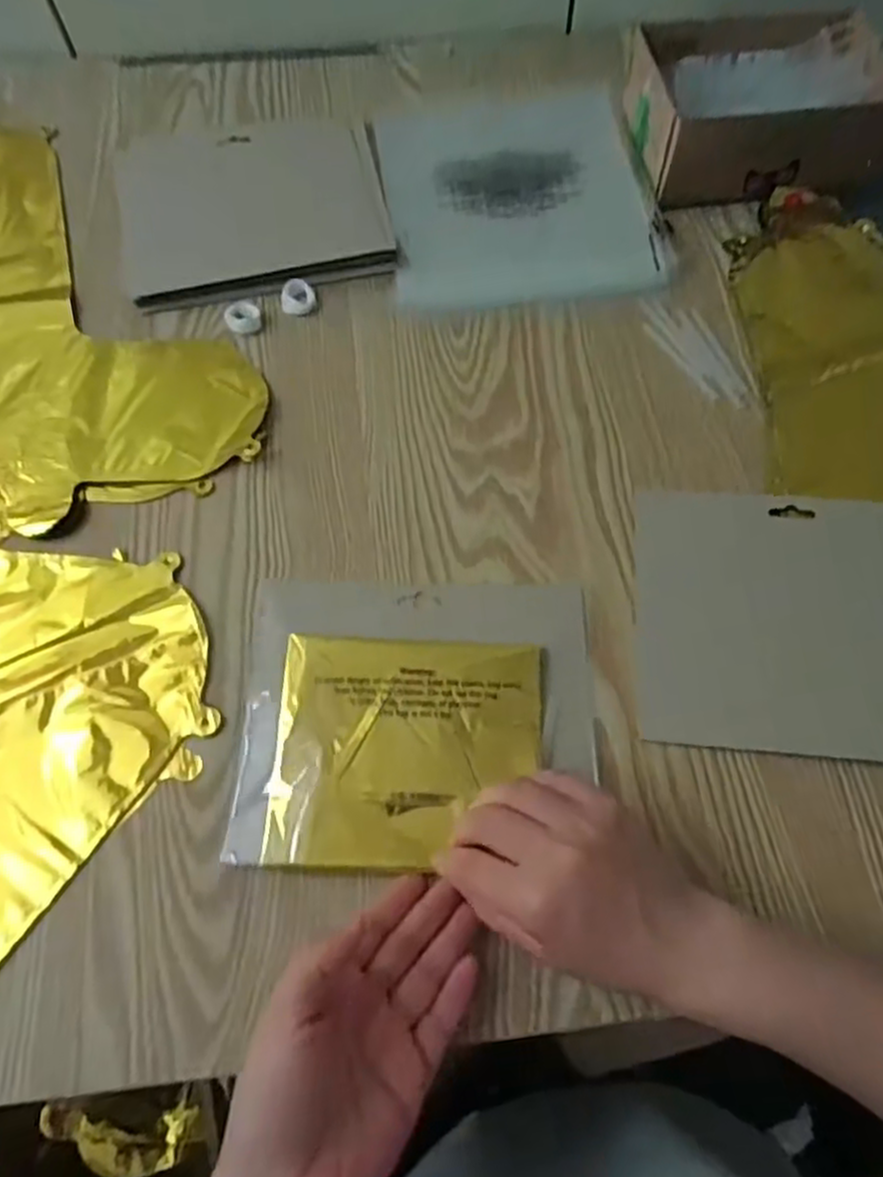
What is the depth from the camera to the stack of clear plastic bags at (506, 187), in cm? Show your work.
Opposite edges: (389, 218), (647, 185)
Actual span parallel to the image plane ≈ 21.0 cm
Apparent span = √((647 - 389)² + (218 - 185)²) = 260 px
Focal length ≈ 720 px
Distance from the camera = focal length × actual span / apparent span = 720 × 21.0 / 260 = 58.2 cm
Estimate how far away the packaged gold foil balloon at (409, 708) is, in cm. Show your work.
Opposite edges: (243, 729), (595, 729)
Actual span parallel to the image plane ≈ 19.4 cm
Apparent span = 595 - 243 = 352 px
Distance from the camera = focal length × actual span / apparent span = 720 × 19.4 / 352 = 39.7 cm
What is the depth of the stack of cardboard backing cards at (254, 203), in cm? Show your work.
Opposite edges: (120, 231), (383, 194)
Actual span parallel to the image plane ≈ 20.8 cm
Apparent span = √((383 - 120)² + (231 - 194)²) = 266 px
Distance from the camera = focal length × actual span / apparent span = 720 × 20.8 / 266 = 56.3 cm
